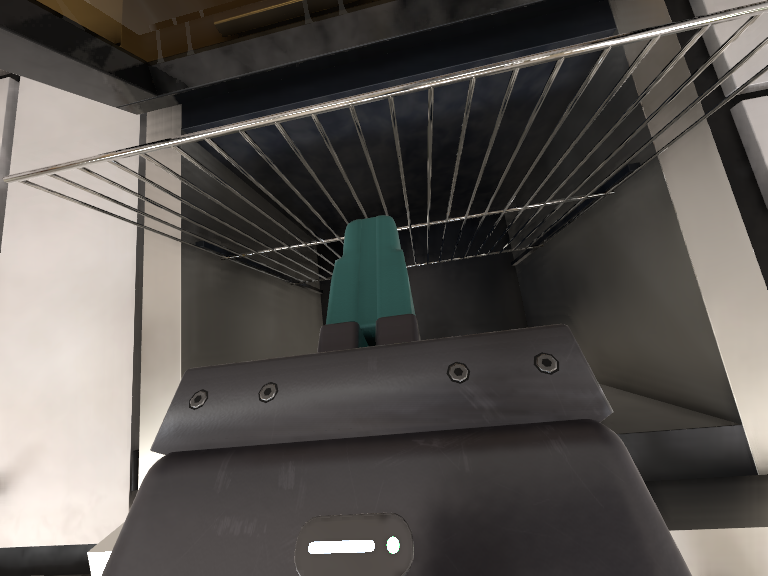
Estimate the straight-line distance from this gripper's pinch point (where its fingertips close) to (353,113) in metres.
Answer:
0.133

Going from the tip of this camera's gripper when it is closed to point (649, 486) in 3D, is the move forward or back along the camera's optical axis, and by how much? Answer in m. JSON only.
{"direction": "forward", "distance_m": 0.149}

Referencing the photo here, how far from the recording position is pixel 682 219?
0.318 metres

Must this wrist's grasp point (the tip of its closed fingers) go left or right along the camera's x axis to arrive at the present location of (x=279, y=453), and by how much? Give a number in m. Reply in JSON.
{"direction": "left", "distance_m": 0.018}

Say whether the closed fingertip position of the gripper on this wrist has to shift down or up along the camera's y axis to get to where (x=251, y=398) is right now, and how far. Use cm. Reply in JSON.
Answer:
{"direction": "down", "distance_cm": 4.2}

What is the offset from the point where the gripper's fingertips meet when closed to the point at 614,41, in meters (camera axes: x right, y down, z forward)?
(0.143, -0.134, 0.046)

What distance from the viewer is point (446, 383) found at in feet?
0.198

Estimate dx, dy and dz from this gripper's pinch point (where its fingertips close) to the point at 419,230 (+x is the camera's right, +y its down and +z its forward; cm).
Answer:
(11.6, -16.7, 79.4)

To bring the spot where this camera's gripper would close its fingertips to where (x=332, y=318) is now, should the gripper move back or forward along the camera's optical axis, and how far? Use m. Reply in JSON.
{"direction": "back", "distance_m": 0.045}

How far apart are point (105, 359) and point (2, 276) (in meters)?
0.256

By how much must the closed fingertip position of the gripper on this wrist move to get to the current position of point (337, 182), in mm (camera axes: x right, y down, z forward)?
(-99, -214, 501)

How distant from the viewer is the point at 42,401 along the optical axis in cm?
42.7

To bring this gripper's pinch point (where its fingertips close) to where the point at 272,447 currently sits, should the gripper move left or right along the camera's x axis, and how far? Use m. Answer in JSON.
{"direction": "left", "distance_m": 0.020}

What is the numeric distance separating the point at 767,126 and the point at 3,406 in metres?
1.121

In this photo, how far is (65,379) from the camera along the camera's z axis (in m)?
0.427

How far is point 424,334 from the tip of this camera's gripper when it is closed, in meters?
0.768

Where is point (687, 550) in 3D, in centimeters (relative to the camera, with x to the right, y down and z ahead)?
(24.4, 21.1, 23.2)

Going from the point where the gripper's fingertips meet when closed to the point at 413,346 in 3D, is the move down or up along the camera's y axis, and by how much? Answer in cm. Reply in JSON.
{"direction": "down", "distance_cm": 3.0}

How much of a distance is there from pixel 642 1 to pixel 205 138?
1.777 feet

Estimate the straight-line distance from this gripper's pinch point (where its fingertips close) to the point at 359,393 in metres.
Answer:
0.078
